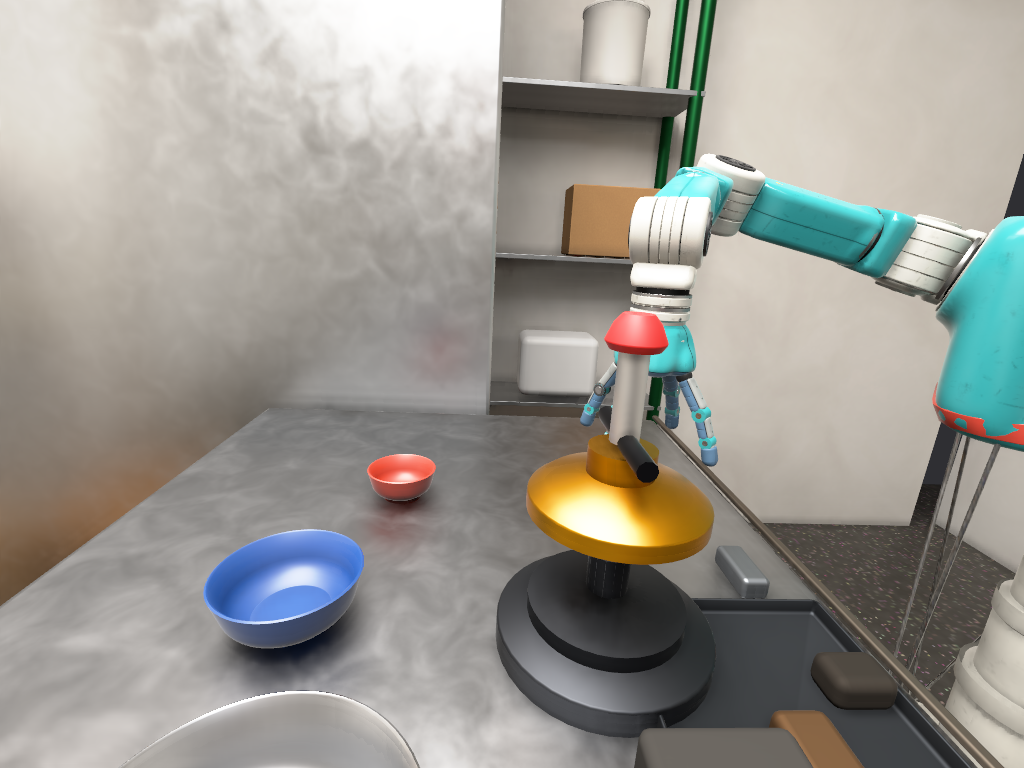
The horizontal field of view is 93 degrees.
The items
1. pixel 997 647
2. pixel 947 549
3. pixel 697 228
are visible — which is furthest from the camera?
pixel 947 549

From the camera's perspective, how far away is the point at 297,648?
1.346 feet

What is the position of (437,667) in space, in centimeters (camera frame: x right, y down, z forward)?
(-6.1, 23.3, 39.9)

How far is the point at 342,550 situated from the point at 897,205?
7.444 feet

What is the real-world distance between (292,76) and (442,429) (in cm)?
67.3

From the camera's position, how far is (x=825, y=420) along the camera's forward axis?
206.0 cm

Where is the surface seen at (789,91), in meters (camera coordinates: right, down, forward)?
(0.975, -1.028, 1.707)

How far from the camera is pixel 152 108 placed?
2.790ft

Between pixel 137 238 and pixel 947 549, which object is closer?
pixel 137 238

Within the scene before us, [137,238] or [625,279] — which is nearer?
[137,238]

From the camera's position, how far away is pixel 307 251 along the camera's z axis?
927mm

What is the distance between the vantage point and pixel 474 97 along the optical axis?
0.868 m

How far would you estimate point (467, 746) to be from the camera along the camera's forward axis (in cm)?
33.7

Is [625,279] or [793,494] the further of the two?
[793,494]

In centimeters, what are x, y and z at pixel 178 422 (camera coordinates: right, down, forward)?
(-69.1, 8.0, 100.7)

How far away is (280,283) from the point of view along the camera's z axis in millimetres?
941

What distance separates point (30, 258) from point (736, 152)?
2000mm

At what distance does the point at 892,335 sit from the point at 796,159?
0.826 metres

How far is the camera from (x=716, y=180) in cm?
59.4

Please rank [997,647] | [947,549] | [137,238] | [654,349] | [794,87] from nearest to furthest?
[654,349]
[997,647]
[137,238]
[794,87]
[947,549]

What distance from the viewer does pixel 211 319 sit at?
95.3 cm

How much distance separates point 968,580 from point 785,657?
7.015 feet

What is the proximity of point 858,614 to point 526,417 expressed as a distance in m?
1.491
